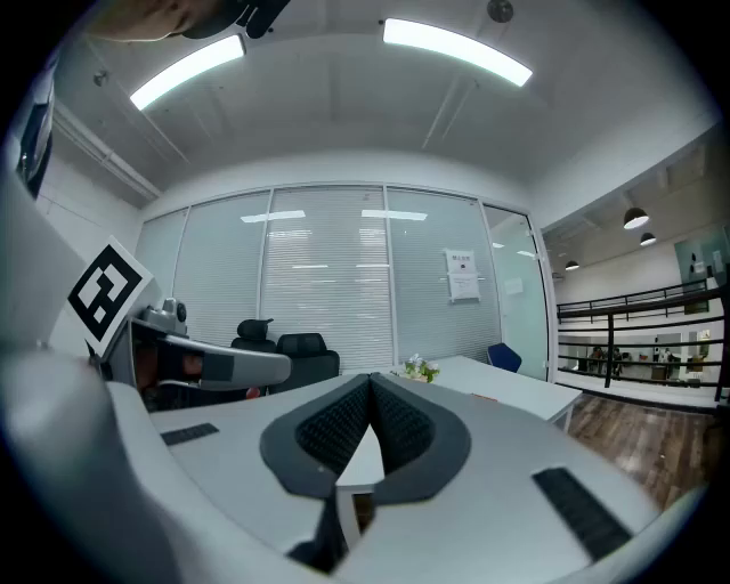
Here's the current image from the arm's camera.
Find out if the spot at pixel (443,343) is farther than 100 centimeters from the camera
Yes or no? yes
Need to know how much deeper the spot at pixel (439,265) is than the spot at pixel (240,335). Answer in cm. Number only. 35.8
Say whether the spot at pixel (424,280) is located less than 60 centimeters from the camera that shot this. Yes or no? no
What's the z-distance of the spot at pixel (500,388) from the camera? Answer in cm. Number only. 65.0
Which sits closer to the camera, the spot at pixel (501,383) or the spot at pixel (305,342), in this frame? spot at pixel (501,383)
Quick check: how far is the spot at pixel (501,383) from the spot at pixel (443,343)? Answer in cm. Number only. 67.2
